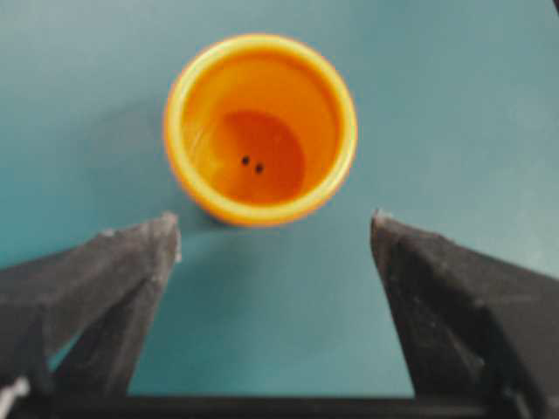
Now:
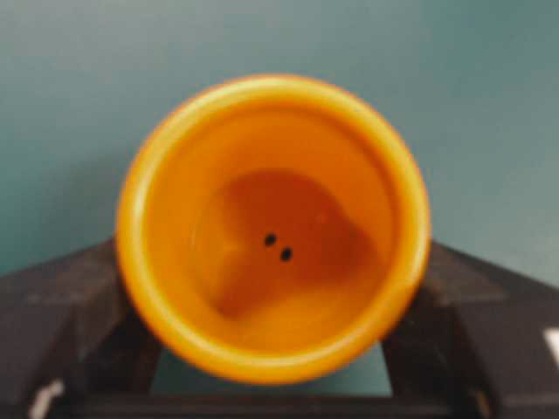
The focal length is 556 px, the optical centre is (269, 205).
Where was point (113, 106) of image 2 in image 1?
[121, 73]
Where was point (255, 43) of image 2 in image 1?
[218, 31]
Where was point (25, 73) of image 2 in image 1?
[62, 50]
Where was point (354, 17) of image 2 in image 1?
[285, 14]
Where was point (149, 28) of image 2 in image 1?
[146, 21]
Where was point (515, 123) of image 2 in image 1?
[397, 86]
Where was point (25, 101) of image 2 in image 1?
[62, 69]
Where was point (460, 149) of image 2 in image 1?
[359, 103]
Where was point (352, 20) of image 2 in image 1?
[284, 17]
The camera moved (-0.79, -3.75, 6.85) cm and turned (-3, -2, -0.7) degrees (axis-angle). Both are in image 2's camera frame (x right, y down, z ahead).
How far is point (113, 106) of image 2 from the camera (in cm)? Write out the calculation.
Match in image 1: (121, 73)
Lens distortion: small
Corrected for the turn = (121, 73) rotated by (3, 2, 0.7) degrees = (141, 41)
Shift in y = 41 - 106 = -65 px
Pixels from centre = 41 - 205 = -164 px
Depth = (focal length * move down - pixels from centre * move ahead) / shift = (556 * (-3.75) - (-164) * 6.85) / (-65) = (-2085 - (-1123.4)) / (-65) = -961.6 / (-65) = 14.8 cm
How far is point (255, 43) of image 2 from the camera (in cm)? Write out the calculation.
Match in image 1: (218, 31)
Lens distortion: small
Corrected for the turn = (218, 31) rotated by (3, 2, 0.7) degrees = (239, -2)
Shift in y = -2 - 43 = -45 px
Pixels from centre = -2 - 205 = -207 px
Depth = (focal length * move down - pixels from centre * move ahead) / shift = (556 * (-3.75) - (-207) * 6.85) / (-45) = (-2085 - (-1417.95)) / (-45) = -667.05 / (-45) = 14.8 cm
